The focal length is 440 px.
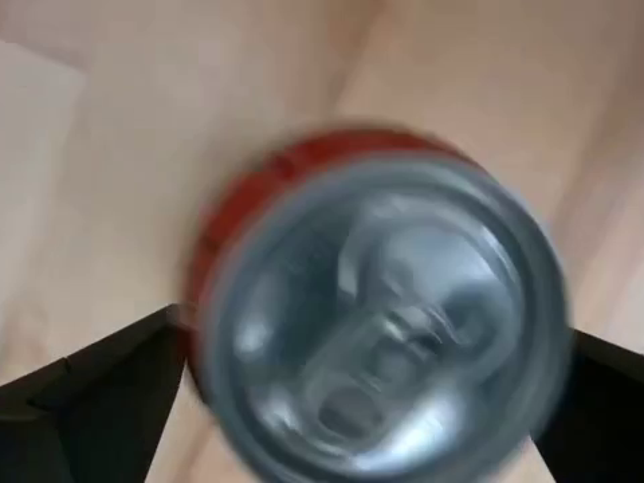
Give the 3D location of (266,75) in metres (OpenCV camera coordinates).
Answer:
(-0.021, -0.063, 0.165)

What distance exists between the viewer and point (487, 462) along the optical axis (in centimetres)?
8.2

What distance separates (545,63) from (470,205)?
0.485 ft

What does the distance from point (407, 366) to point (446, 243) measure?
23 mm

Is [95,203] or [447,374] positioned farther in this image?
[95,203]

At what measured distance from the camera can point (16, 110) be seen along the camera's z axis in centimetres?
14.9

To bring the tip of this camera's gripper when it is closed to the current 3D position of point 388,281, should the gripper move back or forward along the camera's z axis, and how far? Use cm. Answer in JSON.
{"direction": "back", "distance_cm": 3.2}

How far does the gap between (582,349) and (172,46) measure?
0.157m

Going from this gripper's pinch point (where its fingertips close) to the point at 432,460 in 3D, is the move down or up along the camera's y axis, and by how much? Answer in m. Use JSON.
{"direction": "down", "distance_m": 0.022}

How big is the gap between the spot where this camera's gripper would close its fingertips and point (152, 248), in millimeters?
92

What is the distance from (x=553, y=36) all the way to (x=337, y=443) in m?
0.190

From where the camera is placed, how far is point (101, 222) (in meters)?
0.160

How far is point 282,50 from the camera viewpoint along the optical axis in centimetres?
16.5

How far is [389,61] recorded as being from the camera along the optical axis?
17.4 cm

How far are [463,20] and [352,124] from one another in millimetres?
62

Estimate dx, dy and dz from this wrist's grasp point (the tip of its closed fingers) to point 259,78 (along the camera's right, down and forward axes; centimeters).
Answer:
(-3.0, -8.1, 5.5)

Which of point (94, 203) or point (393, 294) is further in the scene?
point (94, 203)

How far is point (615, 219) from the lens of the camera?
0.680 ft

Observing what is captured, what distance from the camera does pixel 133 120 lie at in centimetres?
15.7

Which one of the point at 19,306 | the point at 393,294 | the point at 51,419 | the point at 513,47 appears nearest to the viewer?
the point at 51,419

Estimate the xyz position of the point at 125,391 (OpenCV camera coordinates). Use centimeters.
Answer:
(-3.5, 2.6, 7.5)

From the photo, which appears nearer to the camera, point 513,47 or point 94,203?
point 94,203

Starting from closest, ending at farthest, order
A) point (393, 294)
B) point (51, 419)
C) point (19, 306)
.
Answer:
1. point (51, 419)
2. point (393, 294)
3. point (19, 306)

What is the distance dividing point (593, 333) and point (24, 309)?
25.1 cm

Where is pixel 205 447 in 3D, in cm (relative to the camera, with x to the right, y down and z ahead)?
(-4.9, 8.7, 18.1)

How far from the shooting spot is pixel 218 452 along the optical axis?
18.2 cm

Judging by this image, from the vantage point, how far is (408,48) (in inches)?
6.89
